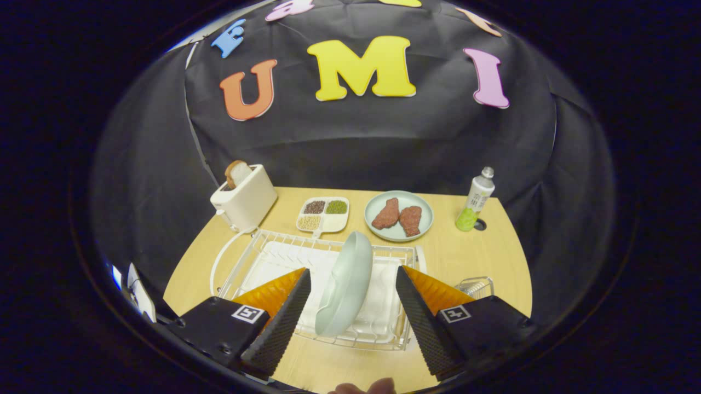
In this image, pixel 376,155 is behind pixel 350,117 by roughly 3.7 inches.
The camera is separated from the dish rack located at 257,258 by 16.5 inches.
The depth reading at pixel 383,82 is 17.5 inches.
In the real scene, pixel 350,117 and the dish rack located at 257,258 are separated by 23.5 inches, point to point.
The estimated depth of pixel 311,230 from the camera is 19.4 inches.
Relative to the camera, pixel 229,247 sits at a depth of 18.0 inches.
